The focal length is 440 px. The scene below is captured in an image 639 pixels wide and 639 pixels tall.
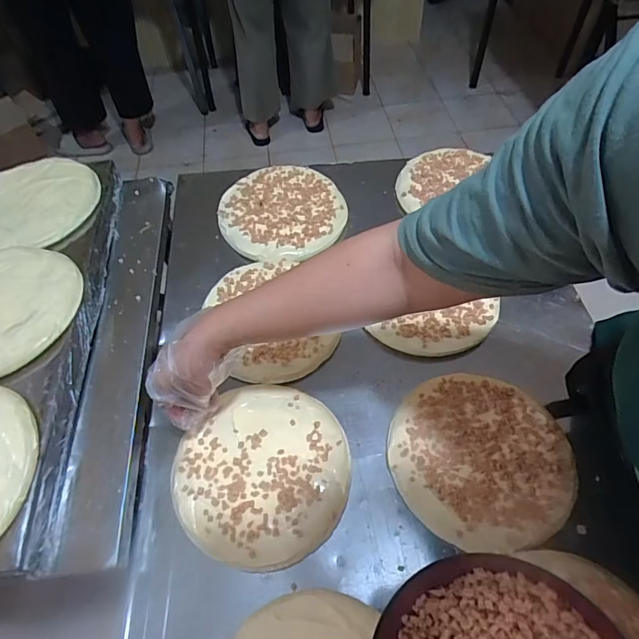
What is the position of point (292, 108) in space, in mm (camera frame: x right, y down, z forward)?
(-125, -984, 2040)

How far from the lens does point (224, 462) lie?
1.604 feet

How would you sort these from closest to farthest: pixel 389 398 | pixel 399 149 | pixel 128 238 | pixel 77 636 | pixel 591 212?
pixel 591 212
pixel 389 398
pixel 128 238
pixel 77 636
pixel 399 149

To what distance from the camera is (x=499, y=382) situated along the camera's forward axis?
53.7cm

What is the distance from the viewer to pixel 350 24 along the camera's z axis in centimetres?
216.9

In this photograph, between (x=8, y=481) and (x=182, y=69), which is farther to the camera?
(x=182, y=69)

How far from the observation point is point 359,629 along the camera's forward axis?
0.404m

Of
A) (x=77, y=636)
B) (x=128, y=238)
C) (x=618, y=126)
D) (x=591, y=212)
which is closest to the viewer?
(x=618, y=126)

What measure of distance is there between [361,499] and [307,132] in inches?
74.11

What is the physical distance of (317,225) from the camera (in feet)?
2.288

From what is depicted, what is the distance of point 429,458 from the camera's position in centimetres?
49.1

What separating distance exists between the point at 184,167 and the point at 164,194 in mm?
1417

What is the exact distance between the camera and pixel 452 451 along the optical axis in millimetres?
496

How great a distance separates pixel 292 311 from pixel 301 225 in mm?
332

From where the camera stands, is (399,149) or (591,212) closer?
(591,212)

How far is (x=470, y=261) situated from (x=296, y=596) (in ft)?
1.163

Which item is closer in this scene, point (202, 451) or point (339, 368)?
point (202, 451)

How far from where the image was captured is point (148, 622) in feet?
1.388

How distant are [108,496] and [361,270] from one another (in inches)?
13.97

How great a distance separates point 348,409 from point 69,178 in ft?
1.730

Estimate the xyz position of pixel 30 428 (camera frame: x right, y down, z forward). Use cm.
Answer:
(-29.1, 10.9, 43.9)

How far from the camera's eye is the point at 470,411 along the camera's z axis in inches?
20.55

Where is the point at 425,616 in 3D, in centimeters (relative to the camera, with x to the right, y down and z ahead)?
(7.9, 22.2, 32.6)
